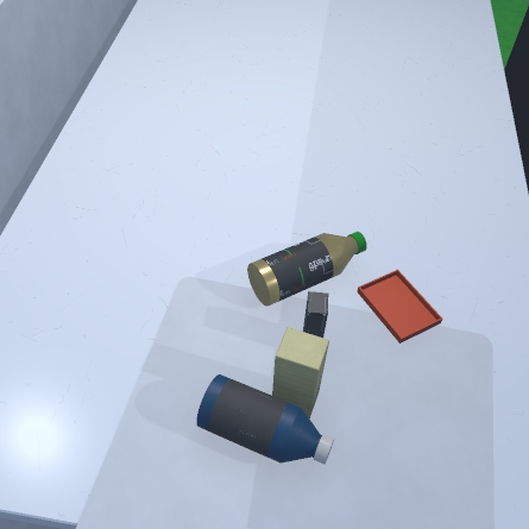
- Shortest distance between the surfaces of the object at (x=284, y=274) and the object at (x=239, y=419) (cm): 13.0
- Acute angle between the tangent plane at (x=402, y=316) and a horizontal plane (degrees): 0
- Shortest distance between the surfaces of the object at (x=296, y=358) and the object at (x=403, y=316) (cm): 13.1
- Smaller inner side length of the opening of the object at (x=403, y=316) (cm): 6.3
